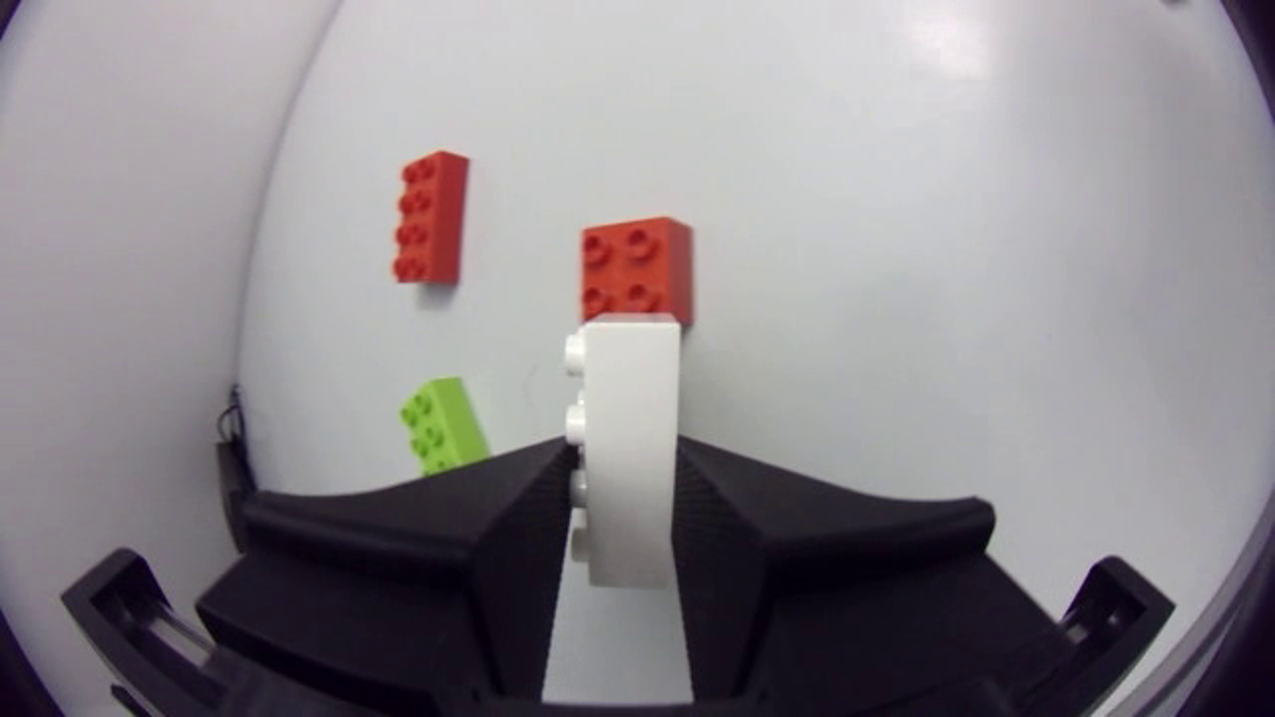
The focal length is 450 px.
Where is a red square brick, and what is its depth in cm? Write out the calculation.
Pixel: (638, 267)
Edge pixels: (580, 270), (692, 270)
Size in pixels = 692 - 580 = 112 px
True size: about 3.5 cm
Distance from the camera = focal length * true size / size in pixels = 450 * 3.5 / 112 = 14.1 cm
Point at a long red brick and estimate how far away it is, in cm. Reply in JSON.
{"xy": [431, 216], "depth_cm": 19.3}
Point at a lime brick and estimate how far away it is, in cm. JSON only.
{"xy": [443, 423], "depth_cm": 18.7}
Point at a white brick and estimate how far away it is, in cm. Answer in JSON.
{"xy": [624, 399], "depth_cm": 9.9}
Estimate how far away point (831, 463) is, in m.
0.120
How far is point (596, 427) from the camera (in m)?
0.102
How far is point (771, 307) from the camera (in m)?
0.130
